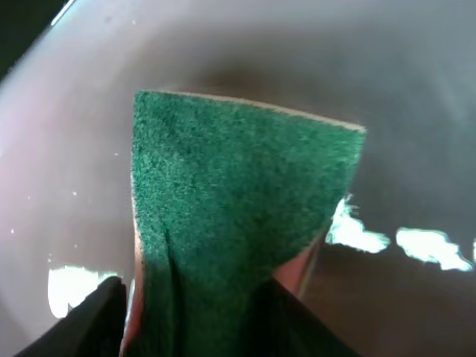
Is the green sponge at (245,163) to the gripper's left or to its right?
right
